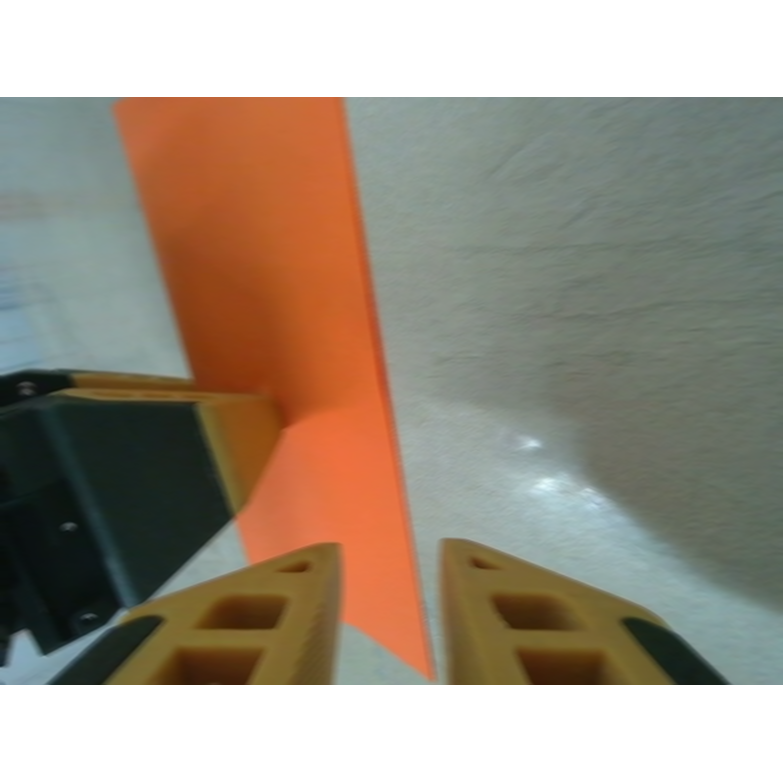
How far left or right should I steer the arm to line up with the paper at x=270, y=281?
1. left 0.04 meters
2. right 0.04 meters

1.

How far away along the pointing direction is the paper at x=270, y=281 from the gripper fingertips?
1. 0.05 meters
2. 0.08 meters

2.

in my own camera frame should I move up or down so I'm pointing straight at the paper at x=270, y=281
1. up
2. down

1.

